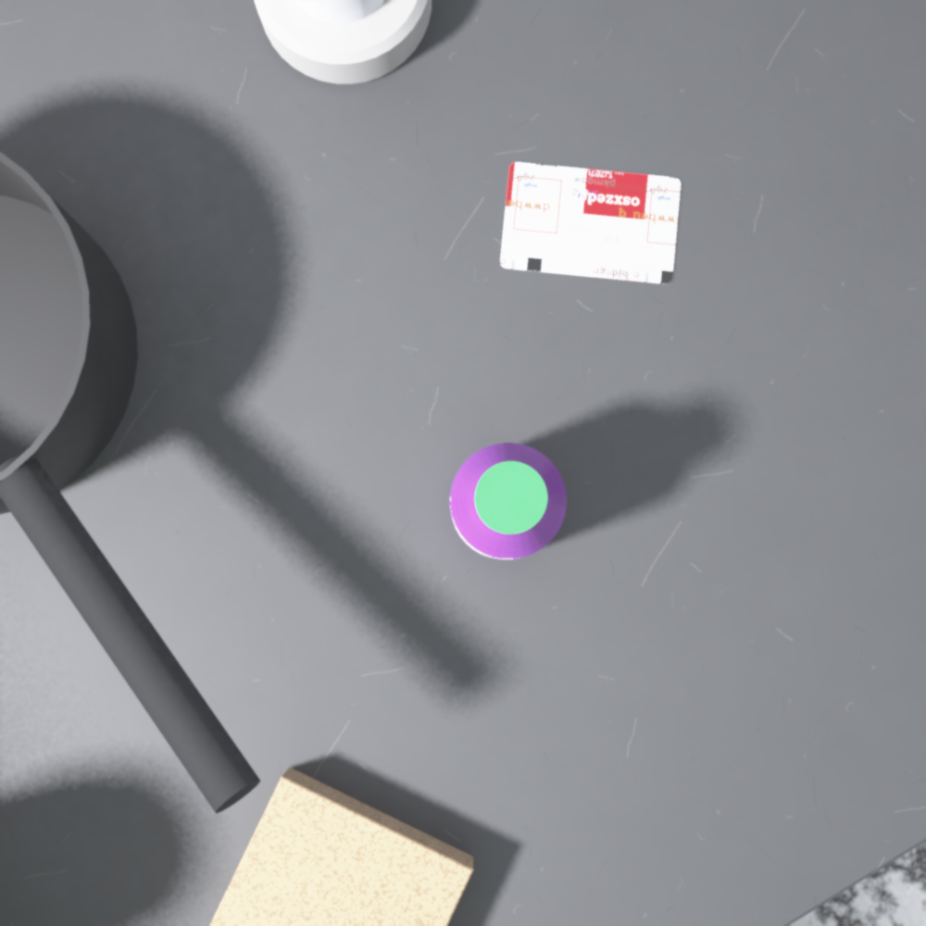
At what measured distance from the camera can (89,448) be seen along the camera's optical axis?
634 millimetres

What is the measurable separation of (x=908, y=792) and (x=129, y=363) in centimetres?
43.2

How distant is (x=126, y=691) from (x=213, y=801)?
0.142 meters

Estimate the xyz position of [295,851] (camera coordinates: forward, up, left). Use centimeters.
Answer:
(61.7, -18.0, 7.7)

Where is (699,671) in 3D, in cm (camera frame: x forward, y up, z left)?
(65.1, -10.2, -11.6)

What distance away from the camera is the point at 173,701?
534mm

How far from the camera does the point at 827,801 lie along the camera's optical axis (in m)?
0.647

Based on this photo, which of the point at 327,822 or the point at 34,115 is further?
the point at 34,115

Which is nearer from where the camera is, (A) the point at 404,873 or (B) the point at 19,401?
(A) the point at 404,873

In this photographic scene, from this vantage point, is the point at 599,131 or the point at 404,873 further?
the point at 599,131

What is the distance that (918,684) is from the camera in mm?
651

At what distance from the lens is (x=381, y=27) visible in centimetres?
63.8

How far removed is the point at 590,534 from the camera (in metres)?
0.656

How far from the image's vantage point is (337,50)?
2.089 feet

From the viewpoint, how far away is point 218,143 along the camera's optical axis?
2.196 ft

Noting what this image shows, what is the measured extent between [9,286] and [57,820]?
263 millimetres

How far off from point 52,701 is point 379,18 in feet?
1.203
